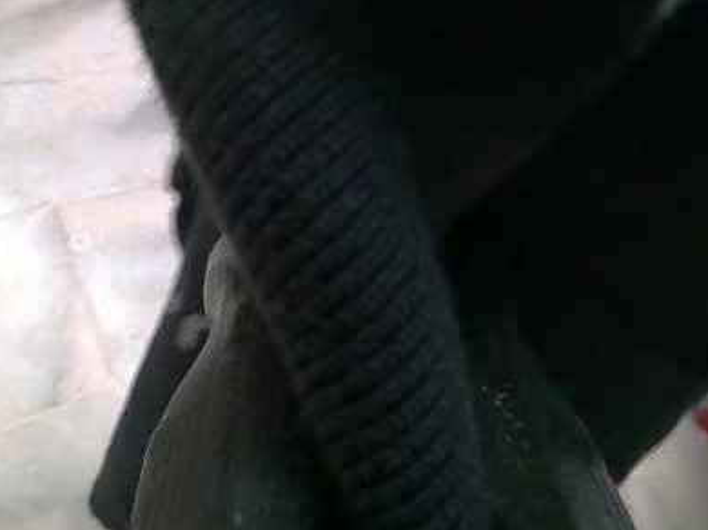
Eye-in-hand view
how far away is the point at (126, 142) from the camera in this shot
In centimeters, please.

89.8

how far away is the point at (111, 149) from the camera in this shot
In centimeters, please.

88.9

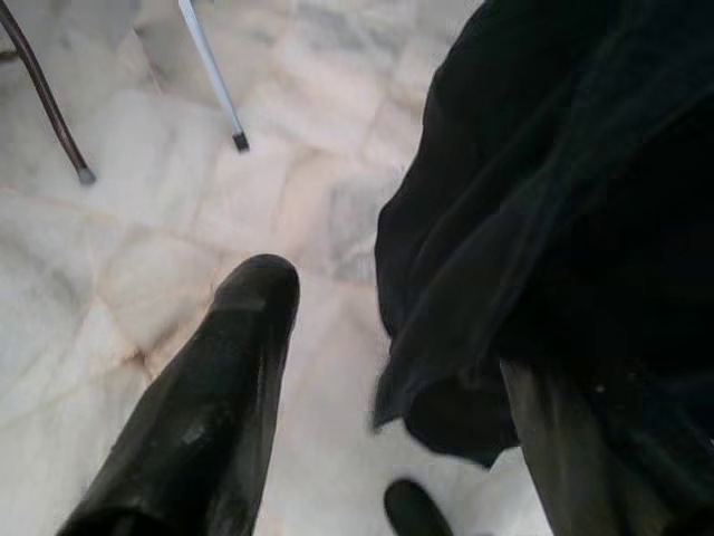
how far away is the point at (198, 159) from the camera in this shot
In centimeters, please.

82.0

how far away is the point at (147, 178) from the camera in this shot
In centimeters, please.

80.7

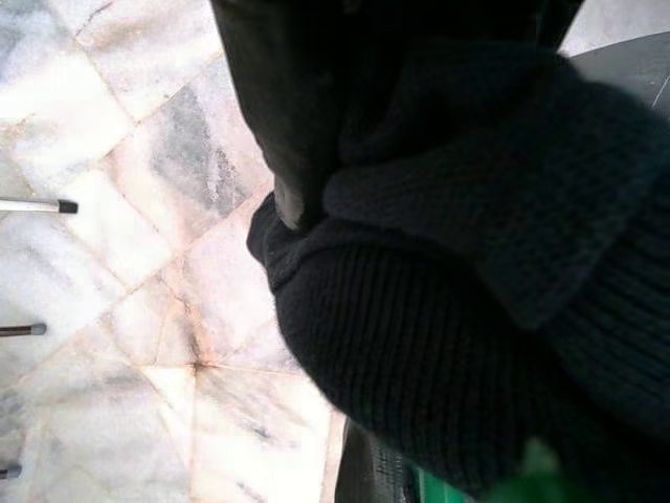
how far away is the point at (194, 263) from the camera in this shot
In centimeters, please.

86.1

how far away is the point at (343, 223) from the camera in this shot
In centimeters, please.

6.3

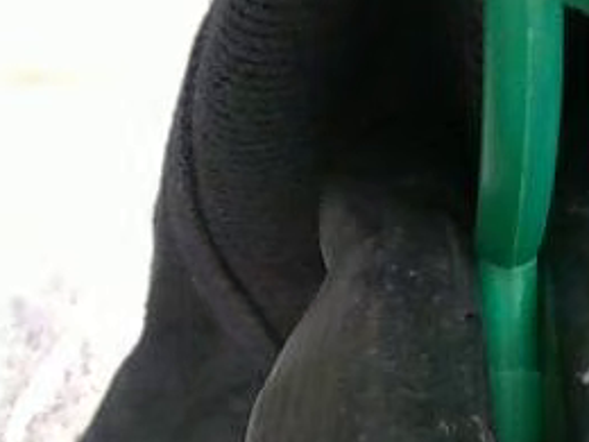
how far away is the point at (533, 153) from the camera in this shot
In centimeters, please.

6.6

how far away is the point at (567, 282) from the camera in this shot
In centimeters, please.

6.6

